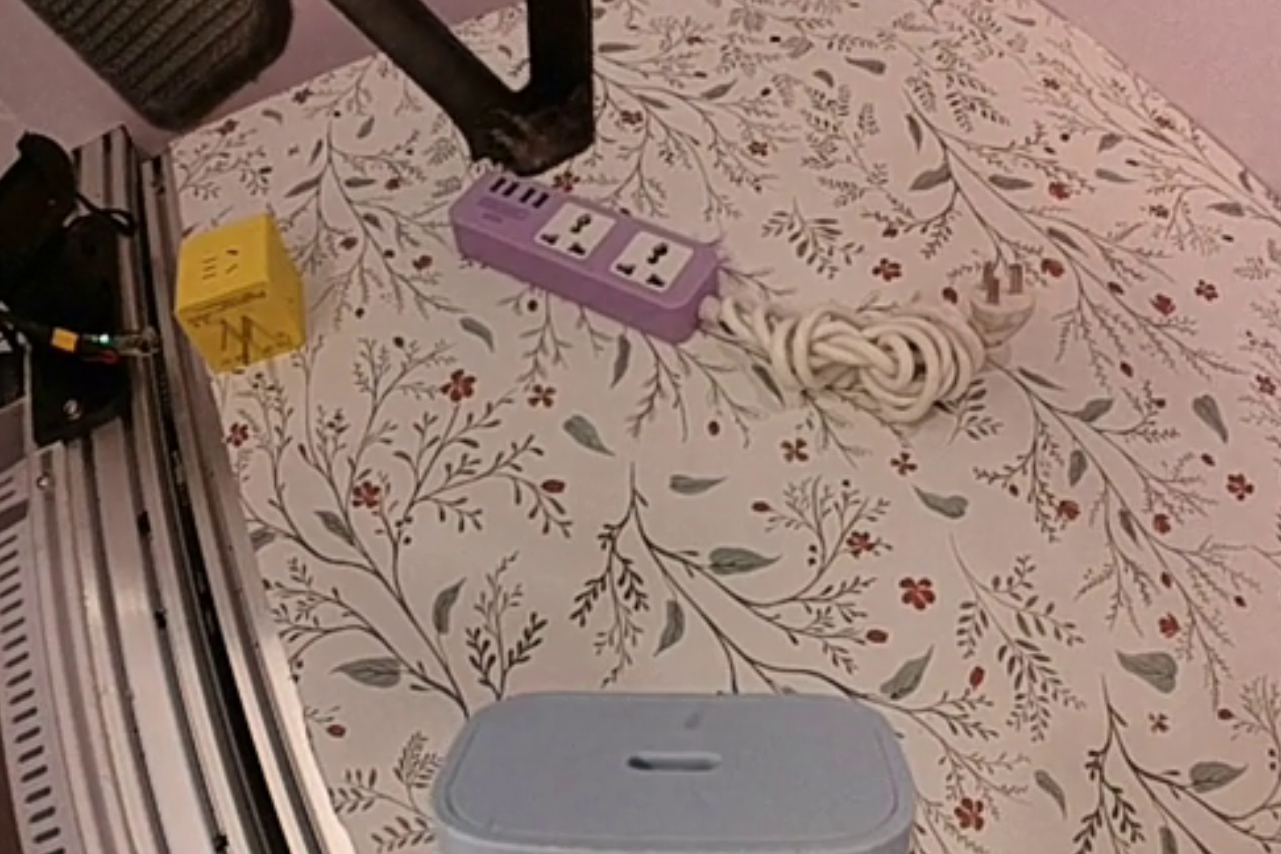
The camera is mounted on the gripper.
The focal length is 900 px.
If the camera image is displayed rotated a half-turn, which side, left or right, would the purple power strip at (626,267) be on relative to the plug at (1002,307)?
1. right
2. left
1. right

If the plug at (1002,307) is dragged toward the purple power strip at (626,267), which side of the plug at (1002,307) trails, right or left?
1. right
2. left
1. right

